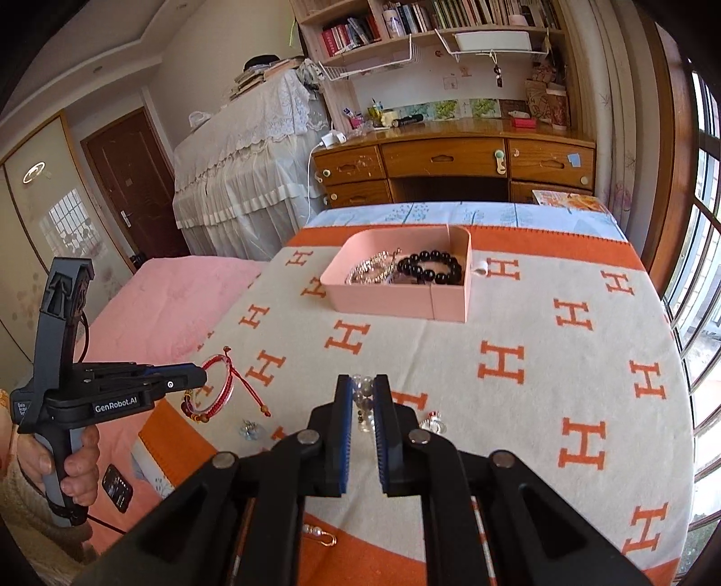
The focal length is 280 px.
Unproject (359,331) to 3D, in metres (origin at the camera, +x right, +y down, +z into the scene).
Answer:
(-0.002, 0.024, 0.321)

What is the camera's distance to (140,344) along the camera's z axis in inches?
28.53

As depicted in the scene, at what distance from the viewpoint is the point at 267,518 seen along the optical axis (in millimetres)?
47

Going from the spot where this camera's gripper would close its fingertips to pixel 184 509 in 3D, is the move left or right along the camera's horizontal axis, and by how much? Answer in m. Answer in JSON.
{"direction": "left", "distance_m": 0.047}

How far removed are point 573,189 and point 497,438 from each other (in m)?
0.973

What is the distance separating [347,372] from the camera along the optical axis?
28.3cm

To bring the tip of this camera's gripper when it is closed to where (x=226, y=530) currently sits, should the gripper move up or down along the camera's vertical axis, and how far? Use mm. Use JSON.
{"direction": "down", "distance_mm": 19}

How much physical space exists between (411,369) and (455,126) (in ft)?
3.527

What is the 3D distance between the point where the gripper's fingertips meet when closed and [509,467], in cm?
8.0

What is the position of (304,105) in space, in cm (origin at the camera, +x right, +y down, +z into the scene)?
(-28.3, -101.6, 107.0)

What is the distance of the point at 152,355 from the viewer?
65.6cm

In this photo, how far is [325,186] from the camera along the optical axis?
3.997 feet

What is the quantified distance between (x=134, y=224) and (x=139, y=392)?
10.988ft

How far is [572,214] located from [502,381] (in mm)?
393

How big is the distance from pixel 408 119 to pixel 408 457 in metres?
1.503

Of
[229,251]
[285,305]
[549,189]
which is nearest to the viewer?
[285,305]

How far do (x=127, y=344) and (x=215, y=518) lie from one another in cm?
110.7

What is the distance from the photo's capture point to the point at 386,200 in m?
1.140

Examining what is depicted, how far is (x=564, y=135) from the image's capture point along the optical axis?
60.0 cm

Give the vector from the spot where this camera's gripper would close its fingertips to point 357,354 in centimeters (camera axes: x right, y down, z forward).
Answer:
(-0.5, 1.1, 16.8)

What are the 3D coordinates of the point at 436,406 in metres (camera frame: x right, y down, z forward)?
(0.066, 0.085, 0.227)

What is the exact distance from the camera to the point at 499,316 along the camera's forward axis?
276 millimetres

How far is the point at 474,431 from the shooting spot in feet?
0.654

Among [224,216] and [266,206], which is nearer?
[266,206]

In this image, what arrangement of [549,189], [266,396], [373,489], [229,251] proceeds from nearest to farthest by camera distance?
[373,489] → [266,396] → [549,189] → [229,251]

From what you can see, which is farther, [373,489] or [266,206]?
[266,206]
